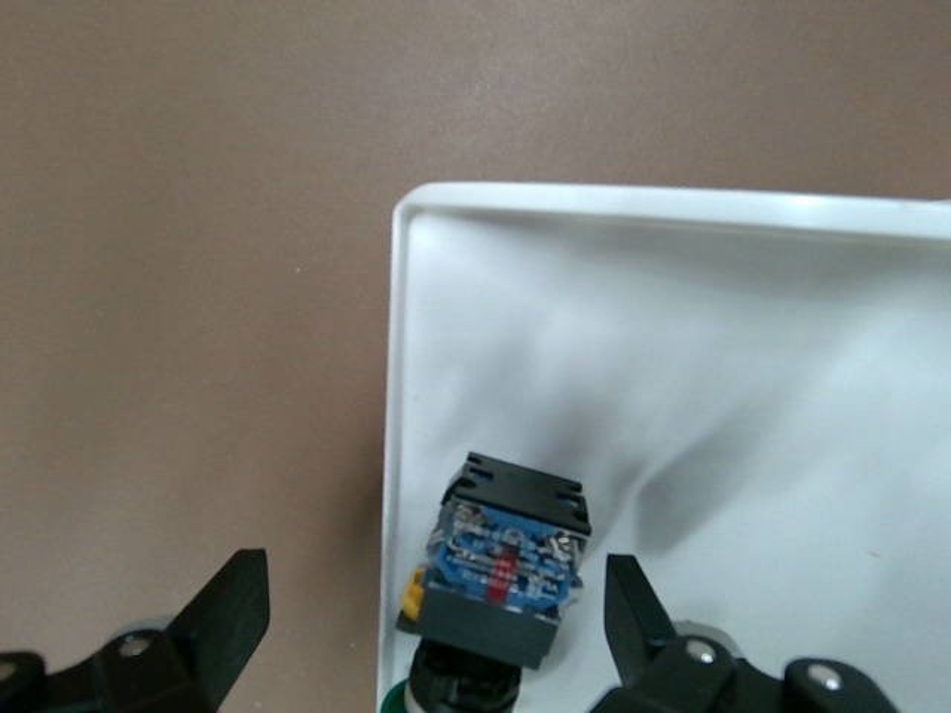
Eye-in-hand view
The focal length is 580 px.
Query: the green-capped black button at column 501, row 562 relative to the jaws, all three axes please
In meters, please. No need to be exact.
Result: right: 0.02 metres, up: 0.01 metres, back: 0.02 metres
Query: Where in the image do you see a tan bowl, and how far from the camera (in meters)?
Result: not in this picture
